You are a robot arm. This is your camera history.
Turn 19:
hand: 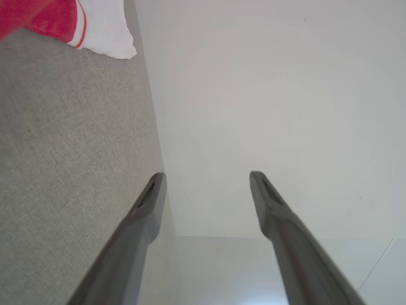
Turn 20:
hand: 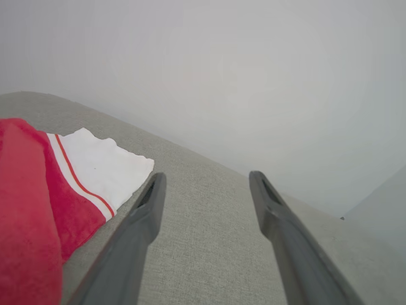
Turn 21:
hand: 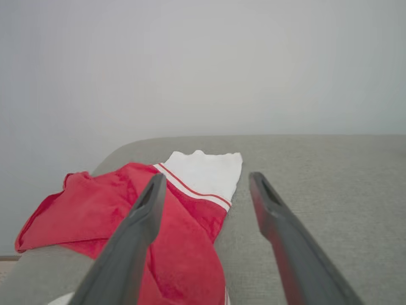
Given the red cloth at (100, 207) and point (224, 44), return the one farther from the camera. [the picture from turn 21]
point (224, 44)
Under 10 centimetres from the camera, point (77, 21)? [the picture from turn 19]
no
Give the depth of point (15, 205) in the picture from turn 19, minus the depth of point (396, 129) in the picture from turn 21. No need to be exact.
-39 centimetres
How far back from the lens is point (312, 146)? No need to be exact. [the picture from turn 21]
~39 centimetres
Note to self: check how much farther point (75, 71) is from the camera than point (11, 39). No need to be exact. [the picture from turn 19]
~6 centimetres
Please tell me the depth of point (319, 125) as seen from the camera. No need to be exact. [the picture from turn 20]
~53 centimetres
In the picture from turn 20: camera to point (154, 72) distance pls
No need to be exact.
~48 centimetres
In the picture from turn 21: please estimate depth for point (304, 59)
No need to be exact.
~45 centimetres
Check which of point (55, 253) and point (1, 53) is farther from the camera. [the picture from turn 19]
point (55, 253)
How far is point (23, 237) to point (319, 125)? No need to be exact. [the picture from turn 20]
~59 centimetres
